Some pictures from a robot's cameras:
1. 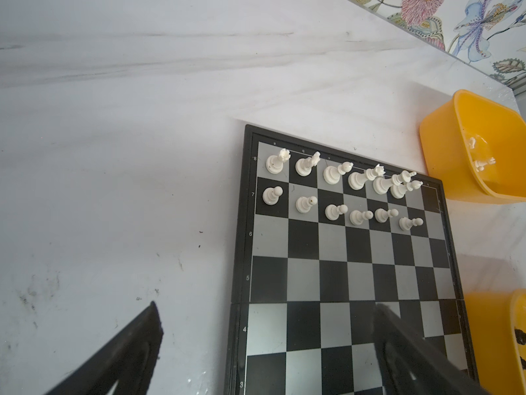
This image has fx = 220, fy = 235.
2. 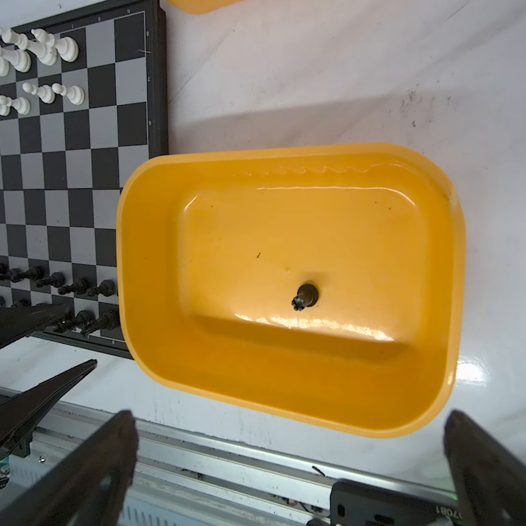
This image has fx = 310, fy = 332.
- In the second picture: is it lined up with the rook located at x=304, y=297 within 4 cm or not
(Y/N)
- N
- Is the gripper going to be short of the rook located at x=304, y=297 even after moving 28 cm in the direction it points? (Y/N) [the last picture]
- N
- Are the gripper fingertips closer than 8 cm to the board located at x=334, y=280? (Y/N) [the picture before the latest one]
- N
